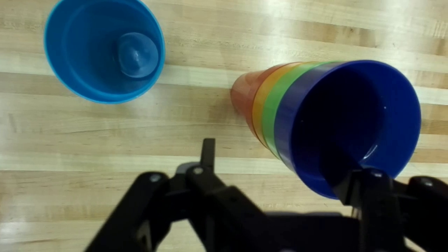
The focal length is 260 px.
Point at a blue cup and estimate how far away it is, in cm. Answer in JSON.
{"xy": [349, 107], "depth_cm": 21.5}
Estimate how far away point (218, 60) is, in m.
0.36
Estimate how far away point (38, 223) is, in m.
0.37
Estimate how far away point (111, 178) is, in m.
0.37
